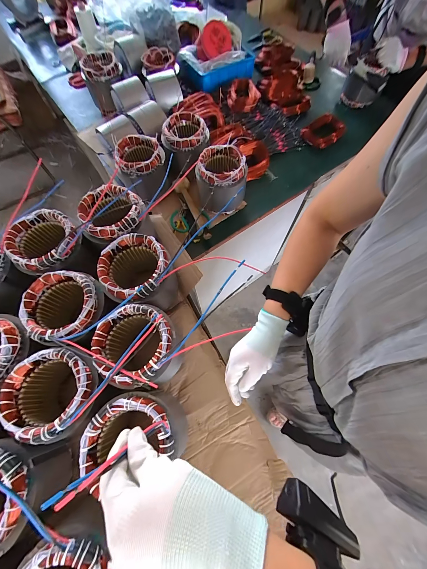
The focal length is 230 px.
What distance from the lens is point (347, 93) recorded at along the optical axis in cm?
96.2

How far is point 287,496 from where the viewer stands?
22.1 centimetres

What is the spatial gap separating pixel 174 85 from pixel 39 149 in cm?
202.5

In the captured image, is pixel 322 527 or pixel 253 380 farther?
pixel 253 380

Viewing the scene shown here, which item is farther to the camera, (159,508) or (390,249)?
(390,249)

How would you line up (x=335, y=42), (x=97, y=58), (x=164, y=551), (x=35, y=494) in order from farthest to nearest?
(x=97, y=58) > (x=335, y=42) > (x=35, y=494) > (x=164, y=551)

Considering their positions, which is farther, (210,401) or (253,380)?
(210,401)

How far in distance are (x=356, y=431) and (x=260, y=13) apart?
2.95 metres

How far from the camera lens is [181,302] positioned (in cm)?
59.9

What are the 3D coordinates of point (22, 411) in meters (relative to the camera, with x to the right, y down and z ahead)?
(-0.331, 0.220, 0.397)

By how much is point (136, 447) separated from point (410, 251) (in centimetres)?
31.3

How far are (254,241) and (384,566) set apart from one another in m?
1.57

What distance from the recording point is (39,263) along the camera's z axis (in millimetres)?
479

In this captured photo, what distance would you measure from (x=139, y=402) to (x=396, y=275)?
0.39 metres

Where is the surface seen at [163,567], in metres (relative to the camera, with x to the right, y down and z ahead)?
(-0.036, 0.204, 0.166)

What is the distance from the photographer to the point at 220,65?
971mm

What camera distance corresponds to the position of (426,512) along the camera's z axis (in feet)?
0.74

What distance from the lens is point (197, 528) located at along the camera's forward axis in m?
0.17

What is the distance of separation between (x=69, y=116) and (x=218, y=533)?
59.55 inches

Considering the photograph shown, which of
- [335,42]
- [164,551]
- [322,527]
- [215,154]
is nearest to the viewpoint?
[164,551]

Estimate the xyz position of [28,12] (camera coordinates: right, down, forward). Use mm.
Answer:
(-1144, -1685, 1423)

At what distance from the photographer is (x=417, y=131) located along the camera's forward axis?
205 mm

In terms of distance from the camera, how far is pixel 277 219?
904 mm
